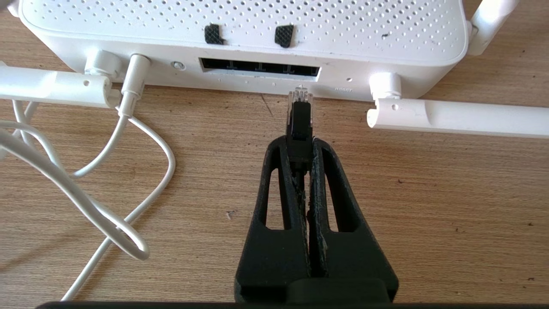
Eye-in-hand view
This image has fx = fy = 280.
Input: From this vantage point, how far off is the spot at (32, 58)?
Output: 15.4 cm
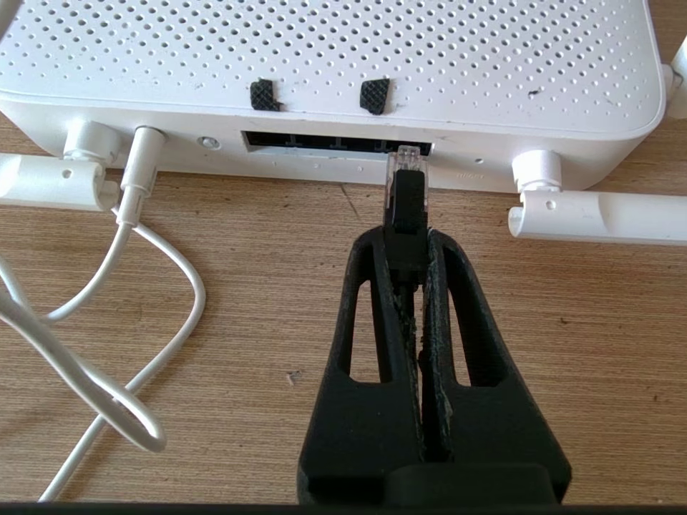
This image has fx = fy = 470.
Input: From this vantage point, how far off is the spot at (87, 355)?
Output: 14.2 cm
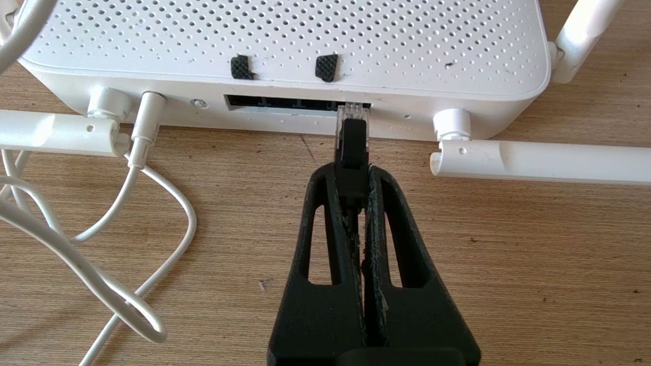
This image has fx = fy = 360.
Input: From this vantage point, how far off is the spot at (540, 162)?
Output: 13.4 cm
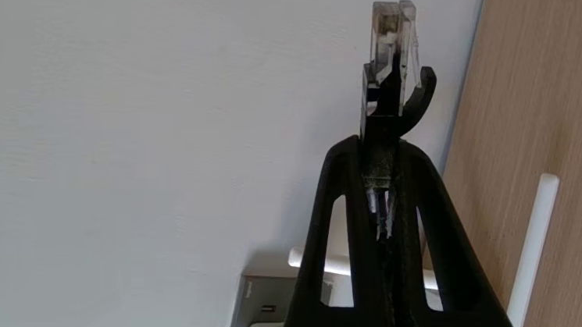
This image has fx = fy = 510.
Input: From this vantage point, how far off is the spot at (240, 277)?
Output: 42.8 cm
